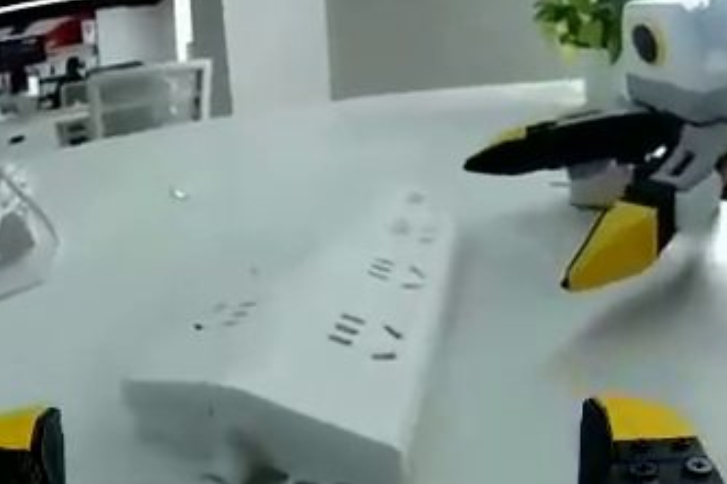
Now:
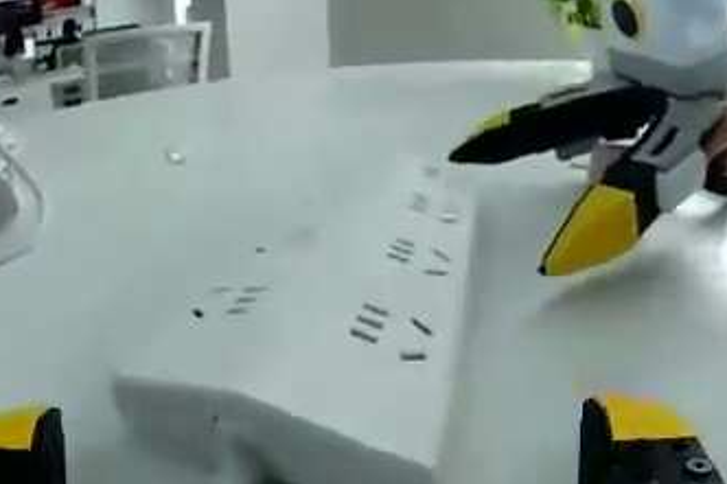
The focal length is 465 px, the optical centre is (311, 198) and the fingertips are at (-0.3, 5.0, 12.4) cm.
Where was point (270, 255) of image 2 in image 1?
[262, 275]
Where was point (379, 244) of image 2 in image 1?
[362, 263]
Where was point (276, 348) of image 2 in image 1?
[263, 352]
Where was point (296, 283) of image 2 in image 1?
[285, 298]
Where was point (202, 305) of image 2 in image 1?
[203, 320]
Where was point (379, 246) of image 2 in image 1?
[361, 265]
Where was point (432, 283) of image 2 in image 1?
[407, 295]
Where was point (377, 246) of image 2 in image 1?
[359, 265]
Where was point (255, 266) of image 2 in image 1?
[249, 285]
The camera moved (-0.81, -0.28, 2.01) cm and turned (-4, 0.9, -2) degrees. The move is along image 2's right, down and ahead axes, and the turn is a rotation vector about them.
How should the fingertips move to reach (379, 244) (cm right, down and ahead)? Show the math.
Same point in image 1: (362, 263)
Lens distortion: small
Corrected for the turn = (362, 263) rotated by (4, -0.9, 2) degrees = (353, 232)
Parallax in x = 353 - 379 = -26 px
Pixels from centre = 353 - 311 = 42 px
Depth = (focal length × move right - pixels from centre × move ahead) / parallax = (465 × (-0.81) - 42 × 2.01) / (-26) = (-376.65 - 84.42) / (-26) = -461.07 / (-26) = 17.7 cm
Right of the camera = (x - centre x) × depth / focal length = (379 - 311) × 17.7 / 465 = 2.6 cm
Down from the camera = (y - centre y) × depth / focal length = (244 - 198) × 17.7 / 465 = 1.8 cm
Offset = (right, down, depth) - fingertips = (2.6, 1.8, 17.7) - (-0.3, 5.0, 12.4) = (2.9, -3.2, 5.3) cm
Between the fingers? no
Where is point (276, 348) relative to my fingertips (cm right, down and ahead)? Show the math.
Same point in image 1: (263, 352)
Lens distortion: small
Corrected for the turn = (263, 352) rotated by (4, -0.9, 2) degrees = (252, 315)
Parallax in y = 315 - 348 = -33 px
Pixels from centre = 315 - 198 = 117 px
Depth = (focal length × move down - pixels from centre × move ahead) / parallax = (465 × (-0.28) - 117 × 2.01) / (-33) = (-130.2 - 235.17) / (-33) = -365.37 / (-33) = 11.1 cm
Right of the camera = (x - centre x) × depth / focal length = (276 - 311) × 11.1 / 465 = -0.8 cm
Down from the camera = (y - centre y) × depth / focal length = (348 - 198) × 11.1 / 465 = 3.6 cm
Offset = (right, down, depth) - fingertips = (-0.8, 3.6, 11.1) - (-0.3, 5.0, 12.4) = (-0.5, -1.4, -1.3) cm
Between the fingers? maybe
